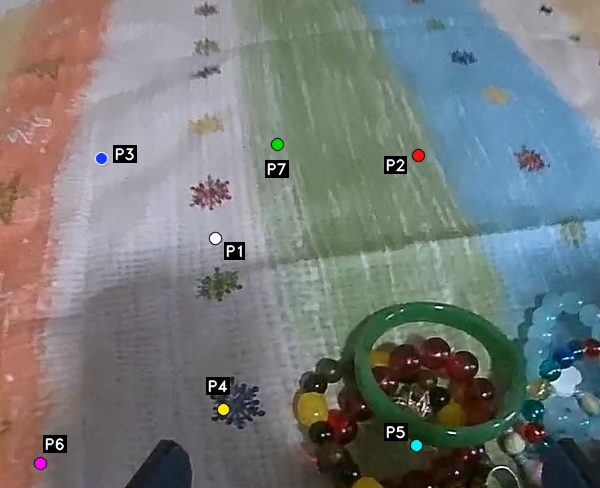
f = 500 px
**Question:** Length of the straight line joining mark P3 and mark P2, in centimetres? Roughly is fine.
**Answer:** 19

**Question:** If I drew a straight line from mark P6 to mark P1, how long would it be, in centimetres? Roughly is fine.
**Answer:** 14

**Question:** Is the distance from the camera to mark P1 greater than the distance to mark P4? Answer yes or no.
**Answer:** yes

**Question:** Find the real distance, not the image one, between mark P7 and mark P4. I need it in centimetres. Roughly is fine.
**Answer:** 16

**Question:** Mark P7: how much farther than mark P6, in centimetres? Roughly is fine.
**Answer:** 11

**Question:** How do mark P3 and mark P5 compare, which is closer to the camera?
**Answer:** mark P5

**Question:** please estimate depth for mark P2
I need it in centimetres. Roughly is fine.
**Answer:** 29

